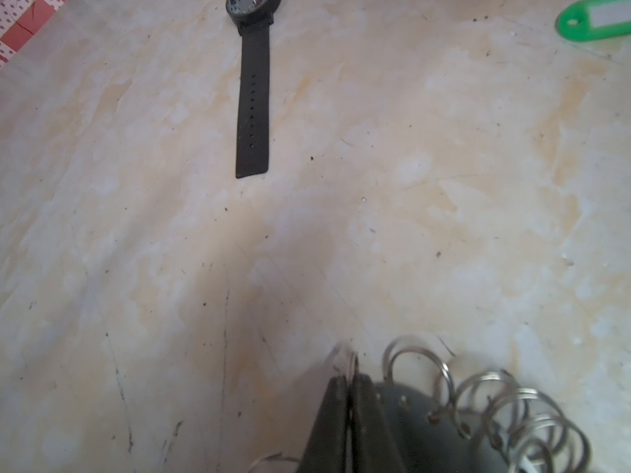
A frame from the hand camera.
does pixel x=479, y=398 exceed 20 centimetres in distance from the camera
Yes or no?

no

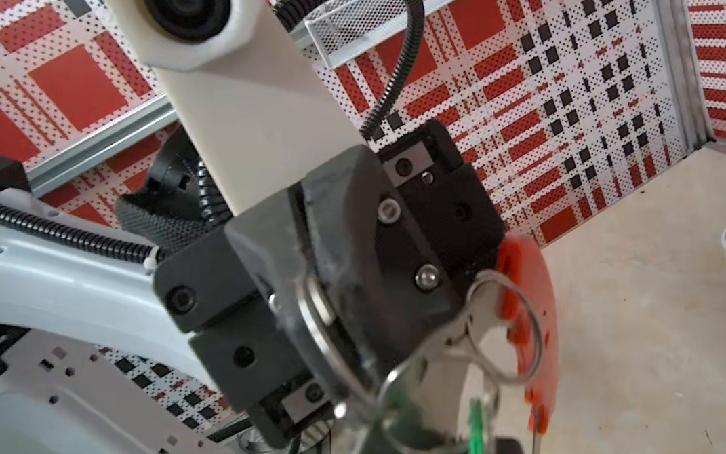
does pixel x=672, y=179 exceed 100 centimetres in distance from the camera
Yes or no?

no

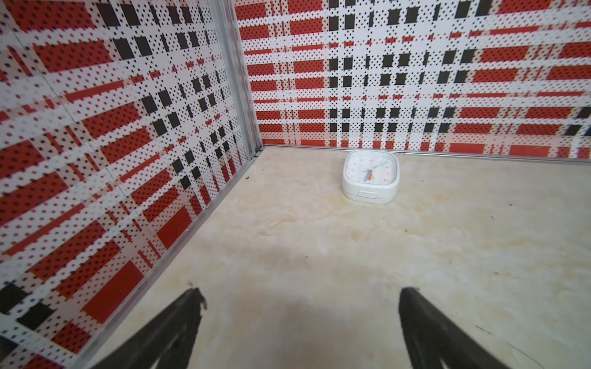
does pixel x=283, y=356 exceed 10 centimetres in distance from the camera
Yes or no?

yes

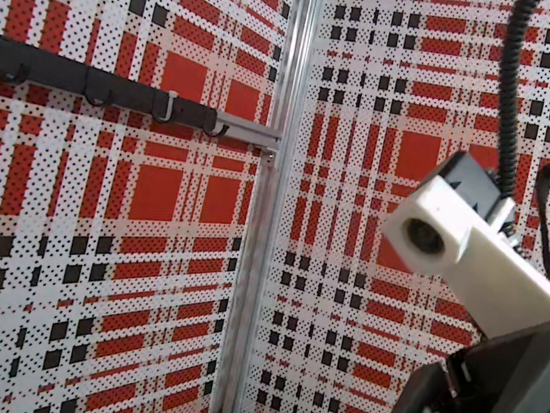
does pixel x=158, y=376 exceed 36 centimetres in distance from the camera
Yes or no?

yes

